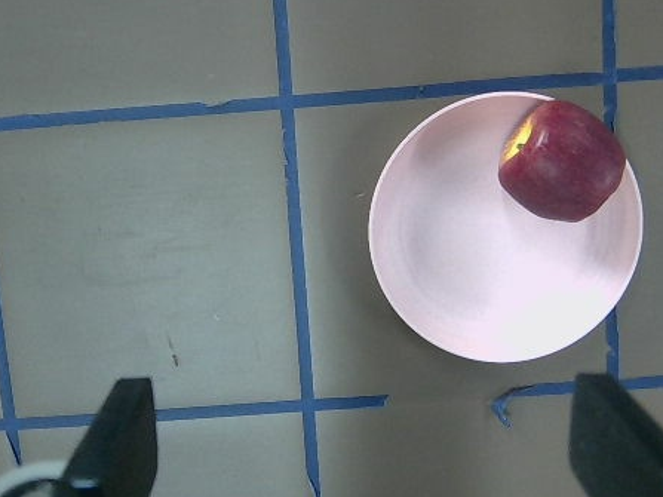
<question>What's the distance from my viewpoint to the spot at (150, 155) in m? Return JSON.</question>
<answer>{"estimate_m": 0.517}</answer>
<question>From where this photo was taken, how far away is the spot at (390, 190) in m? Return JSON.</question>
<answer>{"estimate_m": 0.507}</answer>
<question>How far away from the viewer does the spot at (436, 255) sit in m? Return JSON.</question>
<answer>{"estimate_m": 0.527}</answer>
